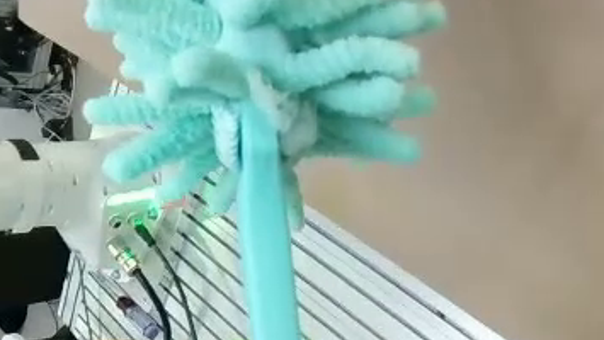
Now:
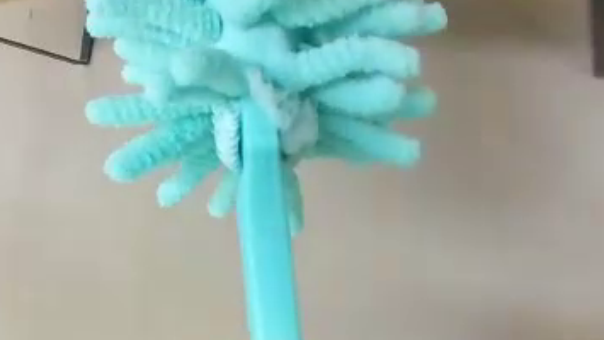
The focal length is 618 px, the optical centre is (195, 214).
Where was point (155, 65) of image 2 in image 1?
moved
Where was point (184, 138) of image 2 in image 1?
moved
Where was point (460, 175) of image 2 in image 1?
out of view
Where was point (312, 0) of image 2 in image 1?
moved
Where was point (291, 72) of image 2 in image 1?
moved
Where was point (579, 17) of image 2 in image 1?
out of view
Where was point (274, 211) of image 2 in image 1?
moved
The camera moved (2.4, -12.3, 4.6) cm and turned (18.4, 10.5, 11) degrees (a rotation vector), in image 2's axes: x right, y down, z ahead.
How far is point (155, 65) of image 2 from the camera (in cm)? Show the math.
Same point in image 1: it moved, so can't triangulate
Depth by eye ≈ 13.3 cm
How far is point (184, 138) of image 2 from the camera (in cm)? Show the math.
Same point in image 1: it moved, so can't triangulate
Depth by eye ≈ 14.6 cm
